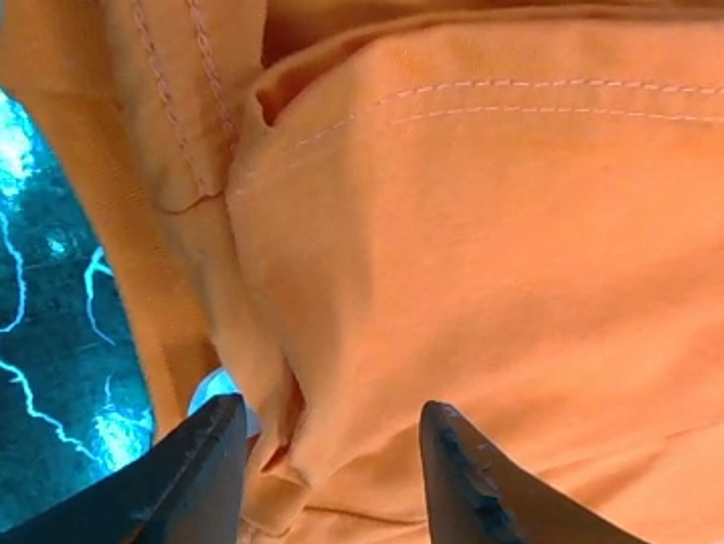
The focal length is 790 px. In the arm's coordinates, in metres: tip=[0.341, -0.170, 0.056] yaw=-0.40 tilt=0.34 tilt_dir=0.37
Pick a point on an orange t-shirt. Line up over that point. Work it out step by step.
Orange t-shirt: pixel (605, 227)
Where the gripper would land: (320, 382)
Error right in the picture: about 0.069 m
Error up in the picture: about 0.016 m
Picture right, in the arm's axes = (cos(yaw), sin(yaw)) = (cos(-0.40), sin(-0.40)) = (0.921, -0.389)
Picture up, in the arm's axes = (-sin(yaw), cos(yaw)) = (0.389, 0.921)
Move = error right * picture right + error up * picture up = 0.069 * (0.921, -0.389) + 0.016 * (0.389, 0.921) = (0.070, -0.012) m
Goal = tip + move = (0.341, -0.170) + (0.070, -0.012) = (0.411, -0.182) m
Length of the move = sqrt(0.070^2 + (-0.012)^2) = 0.071 m
Already lined up (within 0.02 m)? 0.071 >= 0.02, so no
